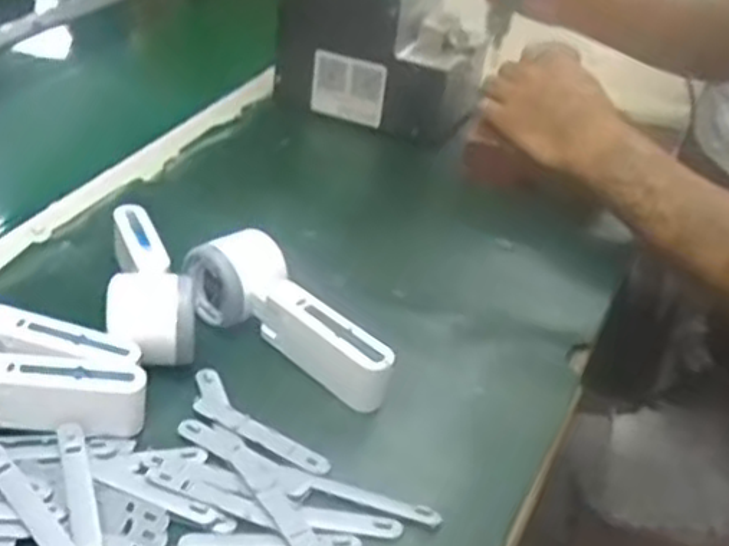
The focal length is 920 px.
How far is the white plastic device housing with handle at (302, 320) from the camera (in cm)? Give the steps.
Edge pixels: (199, 245), (376, 410)
Physical span ≈ 16.1 cm
Span in the image = √((376 − 199)² + (410 − 245)²) = 242 px
Depth = focal length × physical span ÷ span in the image = 920 × 16.1 ÷ 242 = 61.2 cm
